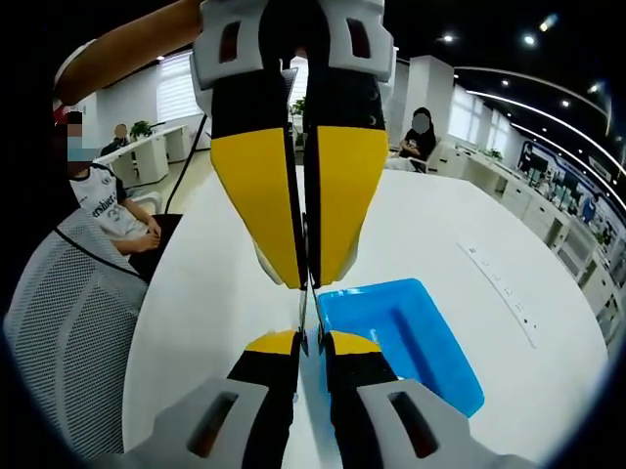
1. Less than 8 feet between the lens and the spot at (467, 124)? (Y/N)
N.
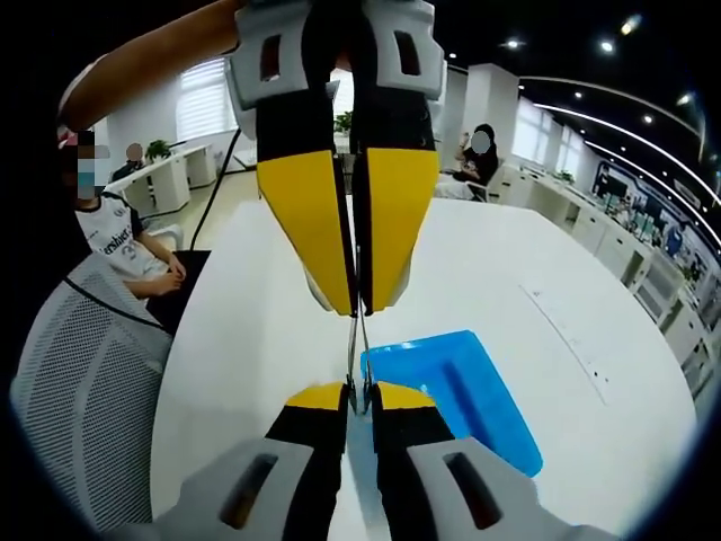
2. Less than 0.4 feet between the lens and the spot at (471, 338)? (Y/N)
N.
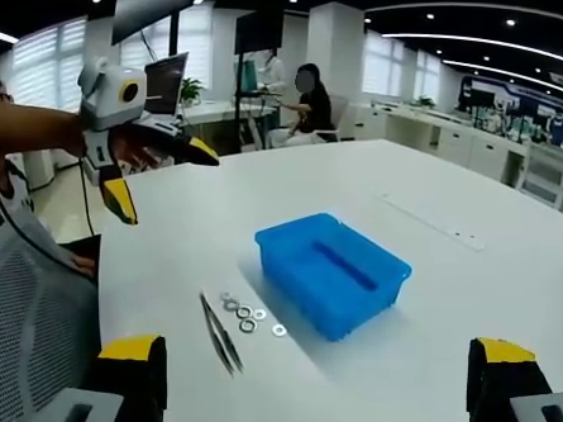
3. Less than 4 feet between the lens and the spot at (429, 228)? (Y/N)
Y.
